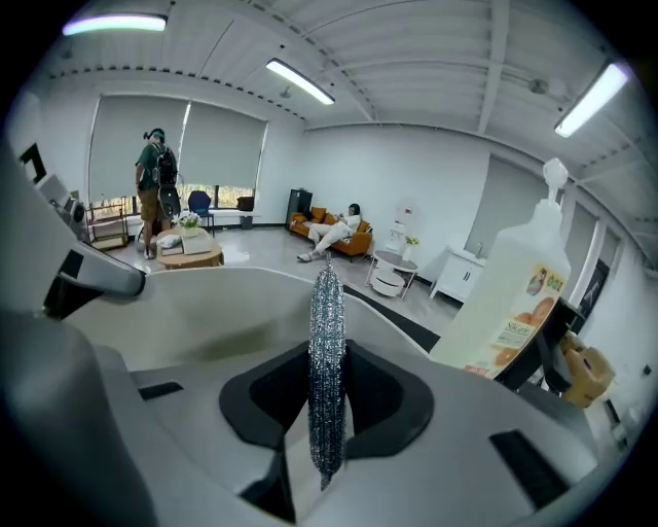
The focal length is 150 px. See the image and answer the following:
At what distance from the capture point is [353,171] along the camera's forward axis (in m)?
2.784

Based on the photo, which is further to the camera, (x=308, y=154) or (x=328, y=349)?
(x=308, y=154)

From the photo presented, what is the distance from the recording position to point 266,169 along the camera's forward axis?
297.4 centimetres

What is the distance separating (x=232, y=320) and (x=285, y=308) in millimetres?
62

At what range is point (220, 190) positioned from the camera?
8.513 feet

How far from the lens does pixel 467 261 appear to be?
165.1 centimetres

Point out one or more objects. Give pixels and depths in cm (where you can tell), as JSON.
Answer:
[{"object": "person", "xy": [154, 189]}, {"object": "scrubber", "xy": [327, 339], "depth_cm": 8.1}]

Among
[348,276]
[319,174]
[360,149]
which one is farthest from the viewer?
[319,174]

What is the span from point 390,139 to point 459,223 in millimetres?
1876

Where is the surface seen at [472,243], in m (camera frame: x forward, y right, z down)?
(1.905, 2.201, -0.293)

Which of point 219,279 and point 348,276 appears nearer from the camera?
point 219,279

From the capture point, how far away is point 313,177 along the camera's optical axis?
3.314 m

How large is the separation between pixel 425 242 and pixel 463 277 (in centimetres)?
83.6

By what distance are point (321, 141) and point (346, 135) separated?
0.652 metres

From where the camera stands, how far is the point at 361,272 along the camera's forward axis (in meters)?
2.302

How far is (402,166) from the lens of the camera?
2.267 metres

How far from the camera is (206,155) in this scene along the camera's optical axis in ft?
6.736

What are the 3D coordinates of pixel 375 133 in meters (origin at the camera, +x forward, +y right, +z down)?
(2.363, 0.850, -2.424)
